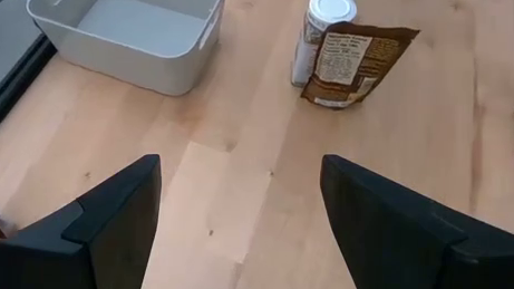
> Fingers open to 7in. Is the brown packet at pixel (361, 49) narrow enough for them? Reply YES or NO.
YES
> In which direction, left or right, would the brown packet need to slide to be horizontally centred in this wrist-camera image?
left
